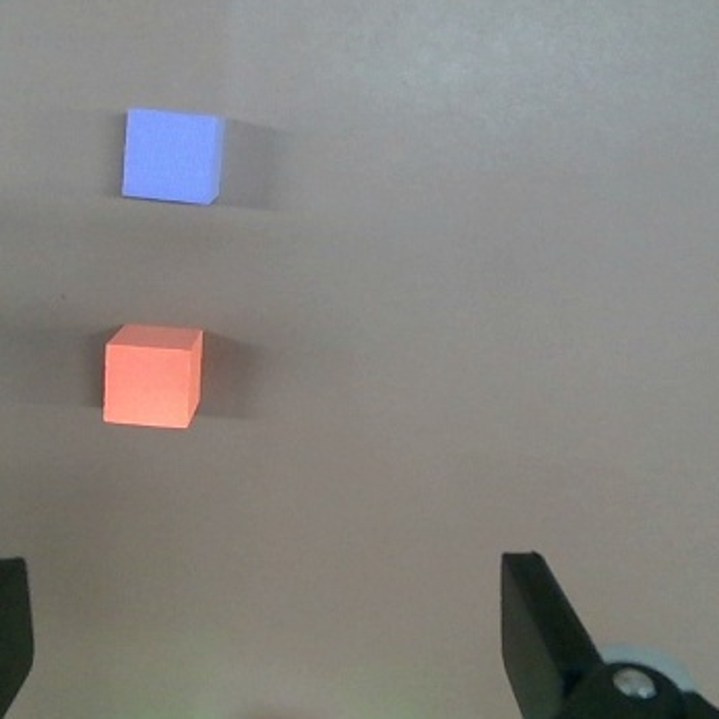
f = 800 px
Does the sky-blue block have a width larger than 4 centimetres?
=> yes
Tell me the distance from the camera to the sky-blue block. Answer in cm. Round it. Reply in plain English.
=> 55 centimetres.
